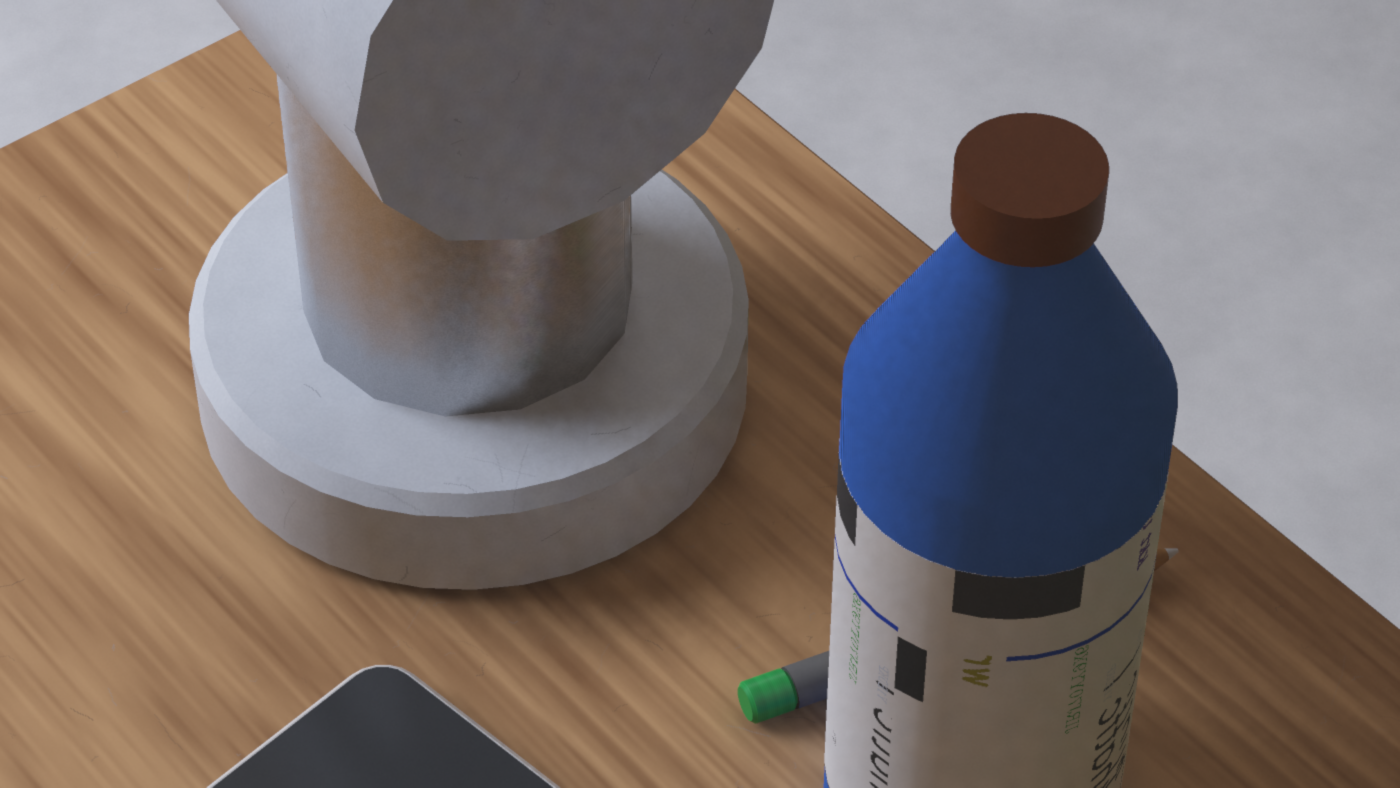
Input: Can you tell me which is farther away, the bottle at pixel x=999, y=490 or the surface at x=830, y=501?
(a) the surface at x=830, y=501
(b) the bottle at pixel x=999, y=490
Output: a
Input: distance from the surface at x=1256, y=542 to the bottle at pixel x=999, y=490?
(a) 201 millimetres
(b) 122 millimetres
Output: a
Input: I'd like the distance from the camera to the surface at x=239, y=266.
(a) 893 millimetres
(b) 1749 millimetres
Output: a
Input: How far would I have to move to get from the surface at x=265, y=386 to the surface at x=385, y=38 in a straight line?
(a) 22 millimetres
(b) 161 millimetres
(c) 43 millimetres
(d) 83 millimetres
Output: b
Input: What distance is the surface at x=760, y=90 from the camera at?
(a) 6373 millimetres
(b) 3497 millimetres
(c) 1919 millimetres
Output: c
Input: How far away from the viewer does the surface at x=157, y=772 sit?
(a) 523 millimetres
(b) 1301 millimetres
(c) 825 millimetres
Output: c
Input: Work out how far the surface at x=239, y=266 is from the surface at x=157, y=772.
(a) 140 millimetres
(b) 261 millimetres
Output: a
